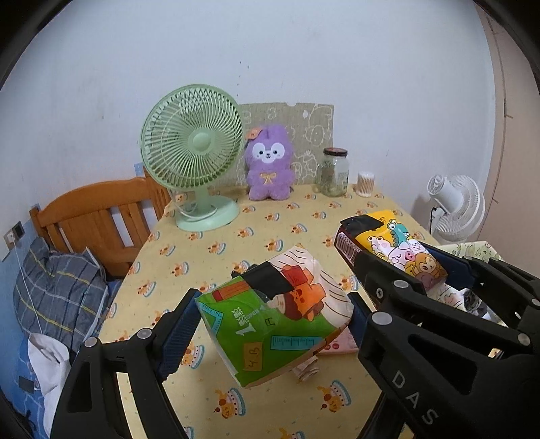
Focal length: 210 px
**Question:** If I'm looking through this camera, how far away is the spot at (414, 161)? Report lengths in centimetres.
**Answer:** The range from the camera to the spot at (414, 161) is 66.2 centimeters.

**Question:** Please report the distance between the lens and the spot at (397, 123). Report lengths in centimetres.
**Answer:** In camera coordinates, the spot at (397, 123) has a depth of 57.8 centimeters.

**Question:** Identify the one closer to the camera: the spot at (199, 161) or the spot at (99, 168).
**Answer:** When the spot at (199, 161) and the spot at (99, 168) are compared by distance to the camera, the closer is the spot at (199, 161).

